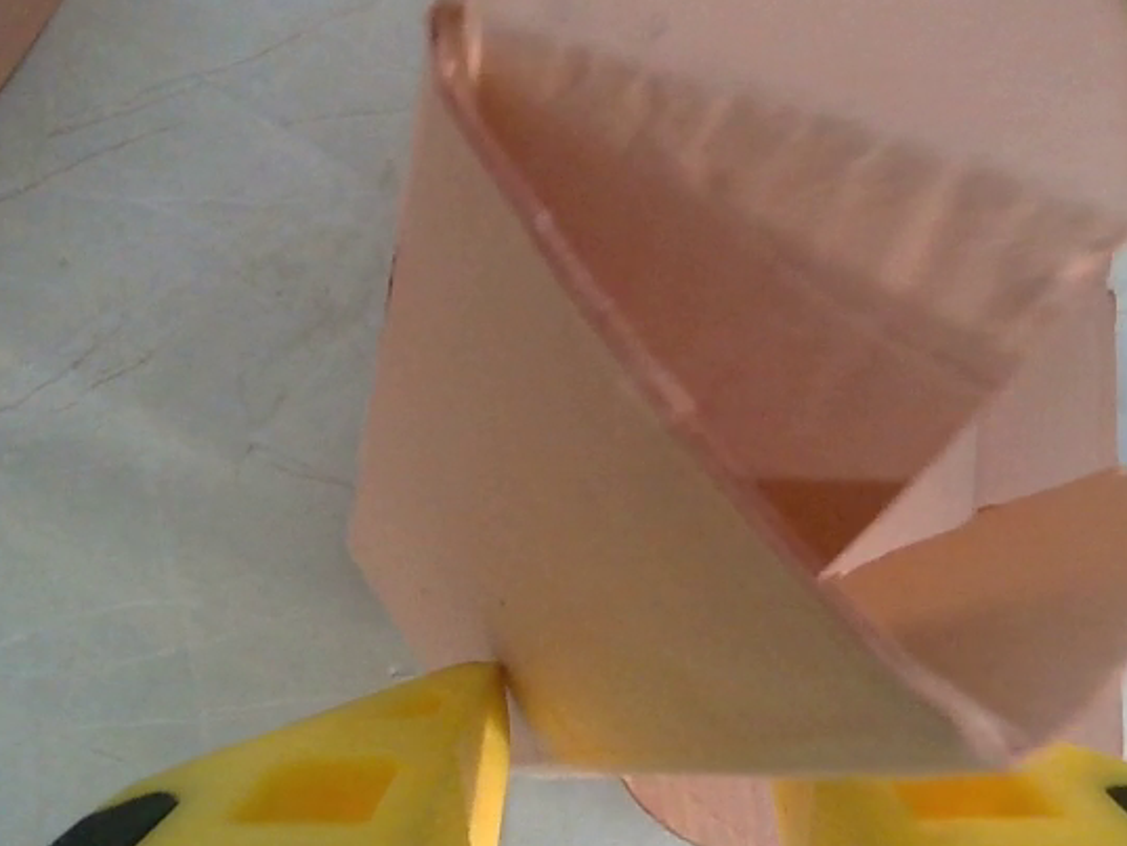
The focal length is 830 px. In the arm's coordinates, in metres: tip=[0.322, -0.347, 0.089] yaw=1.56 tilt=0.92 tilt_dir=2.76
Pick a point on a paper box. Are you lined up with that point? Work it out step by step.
Paper box: at (666, 584)
Going straight down, the gripper lands at: (481, 718)
Error right in the picture ≈ -0.015 m, ignoring height (the point only appears right of the landing spot because of the viewpoint)
Error up in the picture ≈ 0.008 m
Picture right, in the arm's axes = (cos(yaw), sin(yaw)) = (cos(1.56), sin(1.56)) = (0.011, 1.000)
Picture up, in the arm's axes = (-sin(yaw), cos(yaw)) = (-1.000, 0.011)
Move = error right * picture right + error up * picture up = -0.015 * (0.011, 1.000) + 0.008 * (-1.000, 0.011) = (-0.008, -0.015) m
Goal = tip + move = (0.322, -0.347) + (-0.008, -0.015) = (0.314, -0.362) m
Distance to move = sqrt((-0.008)^2 + (-0.015)^2) = 0.017 m
Lined up (within 0.02 m)? 0.017 < 0.02, so yes
